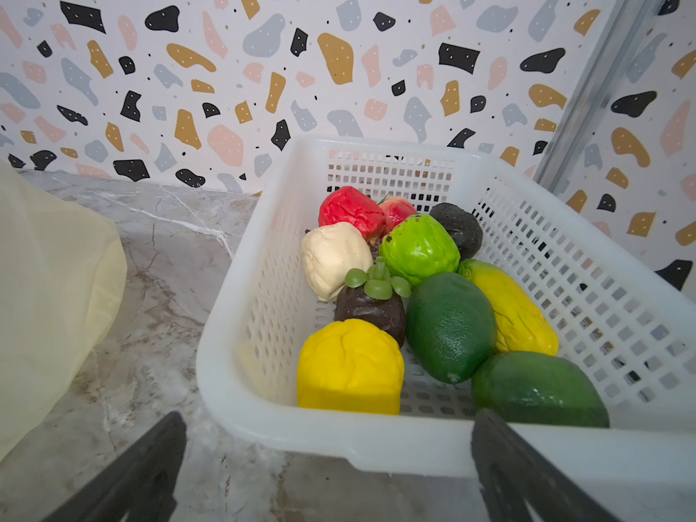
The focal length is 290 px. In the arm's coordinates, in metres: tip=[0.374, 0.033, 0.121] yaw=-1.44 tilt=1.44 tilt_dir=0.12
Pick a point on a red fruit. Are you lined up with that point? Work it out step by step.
Red fruit: pixel (349, 207)
Spot straight below the gripper: (326, 432)
Gap right in the picture ≈ 0.026 m
Gap up in the picture ≈ 0.232 m
Picture right, in the arm's axes = (cos(yaw), sin(yaw)) = (cos(-1.44), sin(-1.44)) = (0.130, -0.991)
Picture up, in the arm's axes = (-sin(yaw), cos(yaw)) = (0.991, 0.130)
Move = gap right · picture right + gap up · picture up = 0.026 · (0.130, -0.991) + 0.232 · (0.991, 0.130) = (0.233, 0.004) m
Target = tip + move = (0.374, 0.033) + (0.233, 0.004) = (0.607, 0.037) m
Distance to move = √(0.233² + 0.004²) = 0.233 m
Lined up (within 0.02 m)? 0.233 ≥ 0.02, so no
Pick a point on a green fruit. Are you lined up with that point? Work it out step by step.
Green fruit: pixel (450, 319)
Spot straight below the gripper: (326, 432)
Gap right in the picture ≈ 0.091 m
Gap up in the picture ≈ 0.097 m
Picture right, in the arm's axes = (cos(yaw), sin(yaw)) = (cos(-1.44), sin(-1.44)) = (0.130, -0.991)
Picture up, in the arm's axes = (-sin(yaw), cos(yaw)) = (0.991, 0.130)
Move = gap right · picture right + gap up · picture up = 0.091 · (0.130, -0.991) + 0.097 · (0.991, 0.130) = (0.108, -0.078) m
Target = tip + move = (0.374, 0.033) + (0.108, -0.078) = (0.482, -0.045) m
Distance to move = √(0.108² + (-0.078)²) = 0.133 m
Lined up (within 0.02 m)? 0.133 ≥ 0.02, so no
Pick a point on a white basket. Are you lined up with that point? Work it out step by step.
White basket: pixel (668, 366)
Spot straight below the gripper: (326, 432)
Gap right in the picture ≈ 0.195 m
Gap up in the picture ≈ 0.051 m
Picture right, in the arm's axes = (cos(yaw), sin(yaw)) = (cos(-1.44), sin(-1.44)) = (0.130, -0.991)
Picture up, in the arm's axes = (-sin(yaw), cos(yaw)) = (0.991, 0.130)
Move = gap right · picture right + gap up · picture up = 0.195 · (0.130, -0.991) + 0.051 · (0.991, 0.130) = (0.076, -0.187) m
Target = tip + move = (0.374, 0.033) + (0.076, -0.187) = (0.450, -0.154) m
Distance to move = √(0.076² + (-0.187)²) = 0.202 m
Lined up (within 0.02 m)? 0.202 ≥ 0.02, so no
